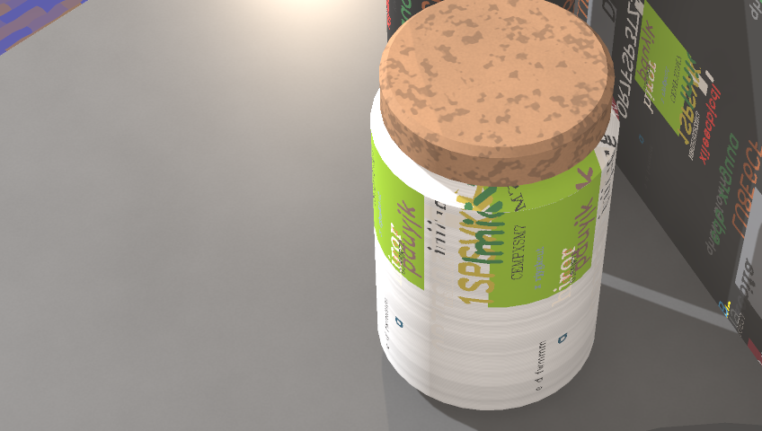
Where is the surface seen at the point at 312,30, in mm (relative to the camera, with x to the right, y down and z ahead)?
(-25, -68, 651)

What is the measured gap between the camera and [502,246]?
47.4 centimetres

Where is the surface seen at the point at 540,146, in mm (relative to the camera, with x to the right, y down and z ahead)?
(41, -18, 452)

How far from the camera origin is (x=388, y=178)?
478mm

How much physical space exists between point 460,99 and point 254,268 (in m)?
0.139

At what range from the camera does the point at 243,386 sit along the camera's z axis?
547 millimetres

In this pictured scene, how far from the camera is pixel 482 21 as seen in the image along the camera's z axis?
0.481 meters

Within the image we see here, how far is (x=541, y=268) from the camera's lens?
1.589 ft

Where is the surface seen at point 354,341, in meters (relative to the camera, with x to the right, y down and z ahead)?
(-0.008, 0.040, 0.557)

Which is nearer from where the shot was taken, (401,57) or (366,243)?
(401,57)

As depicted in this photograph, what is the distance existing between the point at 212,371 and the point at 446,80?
0.138 meters

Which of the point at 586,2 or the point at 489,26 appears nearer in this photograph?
the point at 489,26

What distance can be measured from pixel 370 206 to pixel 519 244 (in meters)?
0.127

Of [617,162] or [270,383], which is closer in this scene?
[270,383]

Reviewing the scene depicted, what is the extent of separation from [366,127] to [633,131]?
9.6 cm

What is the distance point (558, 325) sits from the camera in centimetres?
50.9

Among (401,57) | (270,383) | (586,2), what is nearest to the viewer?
(401,57)

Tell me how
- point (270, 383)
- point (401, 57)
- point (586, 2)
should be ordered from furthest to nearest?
point (586, 2) → point (270, 383) → point (401, 57)

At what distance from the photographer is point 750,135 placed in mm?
504

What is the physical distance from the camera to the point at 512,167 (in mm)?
454

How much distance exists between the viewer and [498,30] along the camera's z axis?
479mm

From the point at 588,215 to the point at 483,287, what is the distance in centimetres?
3.5

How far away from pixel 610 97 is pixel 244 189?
0.174 m
